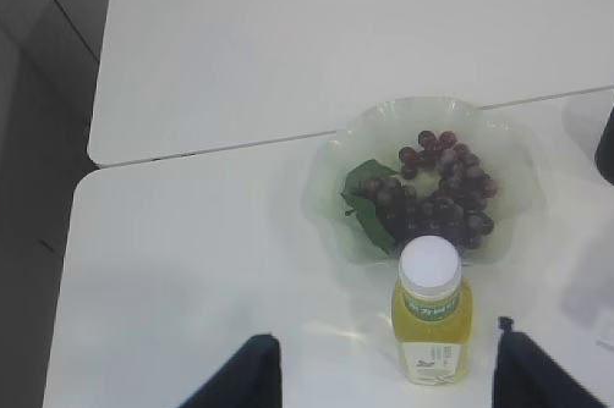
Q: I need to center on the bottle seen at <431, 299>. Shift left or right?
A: Right
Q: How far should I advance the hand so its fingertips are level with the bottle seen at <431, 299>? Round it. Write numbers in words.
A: Twenty-five centimetres
